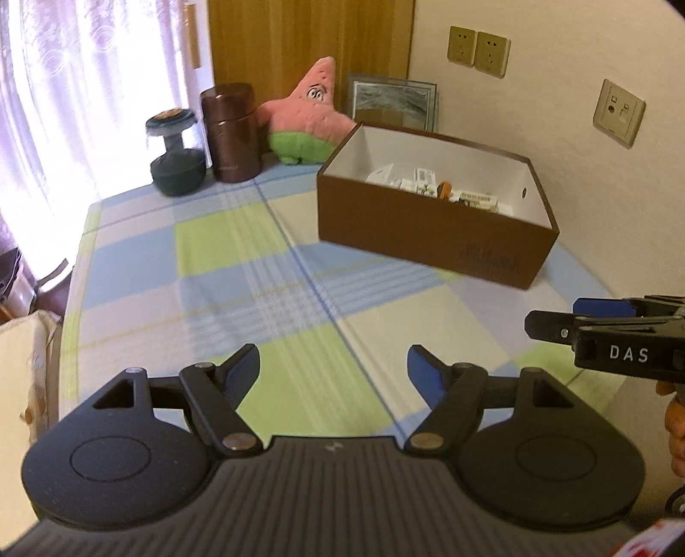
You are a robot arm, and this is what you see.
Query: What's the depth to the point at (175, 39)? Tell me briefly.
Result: About 97.7 cm.
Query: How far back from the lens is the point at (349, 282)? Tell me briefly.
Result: Looks like 43.4 cm.
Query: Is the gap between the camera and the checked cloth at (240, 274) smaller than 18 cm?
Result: No
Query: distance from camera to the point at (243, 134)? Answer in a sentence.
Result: The camera is 56.1 cm from the point at (243, 134).
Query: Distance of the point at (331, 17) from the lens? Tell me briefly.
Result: Approximately 54.2 cm.
